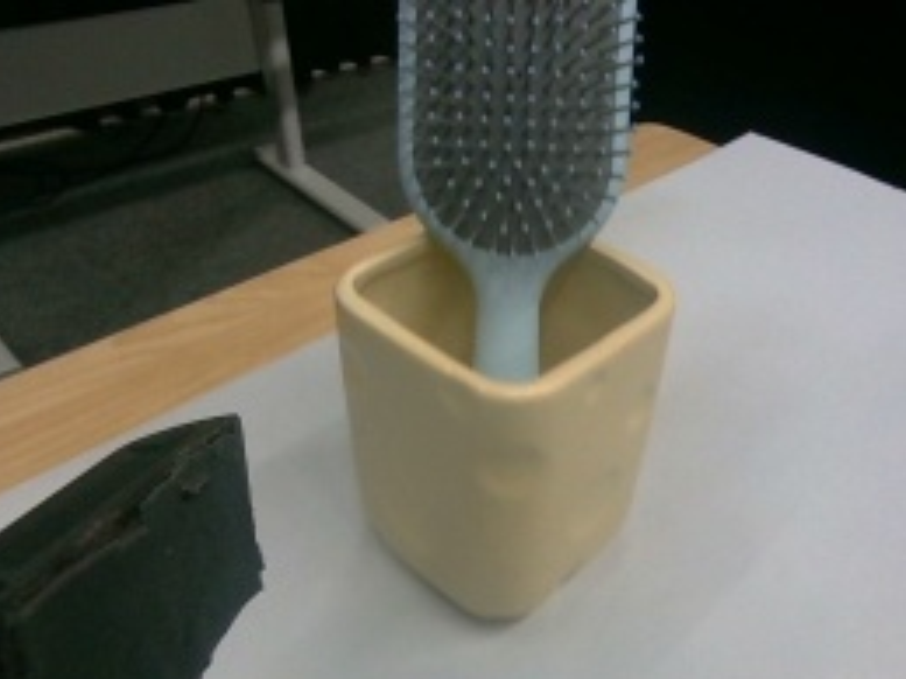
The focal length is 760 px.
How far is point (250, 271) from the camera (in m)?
1.54
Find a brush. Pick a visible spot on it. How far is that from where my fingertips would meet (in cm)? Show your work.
Where the fingertips would meet: pixel (621, 470), depth ≈ 11.4 cm
Brush: pixel (515, 134), depth ≈ 21.8 cm
Forward = object depth − fingertip depth = 21.8 − 11.4 = 10.4 cm
Right of the fingertips ≈ -2.1 cm
Down from the fingertips ≈ -9.0 cm
Total distance = √(forward² + right² + down²) = √(10.4² + (-2.1)² + (-9.0)²) = 13.9 cm
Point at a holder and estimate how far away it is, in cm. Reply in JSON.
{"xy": [505, 449], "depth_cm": 20.4}
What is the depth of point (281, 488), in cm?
30.8
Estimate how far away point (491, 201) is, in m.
0.23
